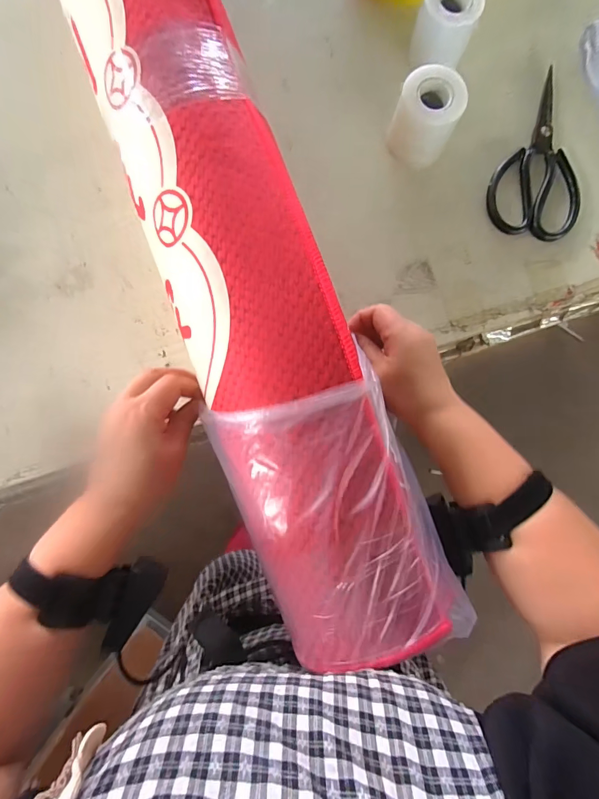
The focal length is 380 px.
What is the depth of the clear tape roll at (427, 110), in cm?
42.1
